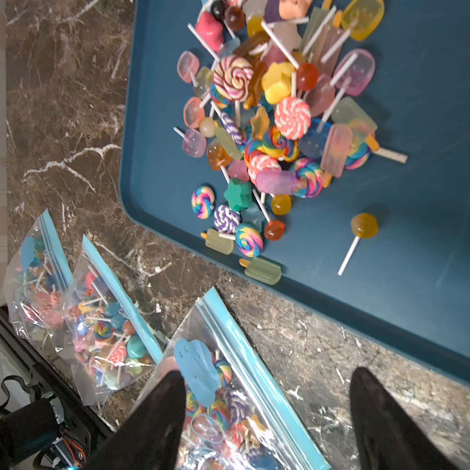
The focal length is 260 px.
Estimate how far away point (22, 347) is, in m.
0.494
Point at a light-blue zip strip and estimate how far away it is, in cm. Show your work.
Pixel: (107, 275)
Edge pixels: (83, 237), (161, 359)
Size in pixels = sqrt((161 - 83)^2 + (359 - 237)^2) = 145 px
True size ≈ 15.5 cm
Distance = focal length * true size / size in pixels = 260 * 15.5 / 145 = 27.8 cm
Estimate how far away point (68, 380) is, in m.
0.406
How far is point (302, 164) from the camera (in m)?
0.174
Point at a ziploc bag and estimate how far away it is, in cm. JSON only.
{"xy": [243, 429], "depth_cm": 22.4}
